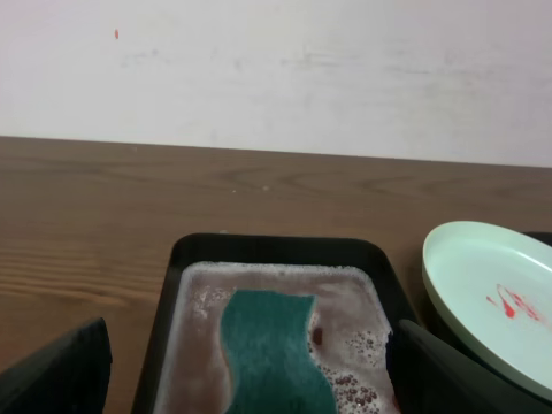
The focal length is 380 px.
If you use the green sponge at (x=282, y=384) as a reference, is the plate at (x=524, y=305) on the left or the right in the photo?
Options: left | right
Answer: right
On screen, must the green sponge at (x=282, y=384) move down or up to reach the plate at (x=524, y=305)?
Options: up | down
Answer: up
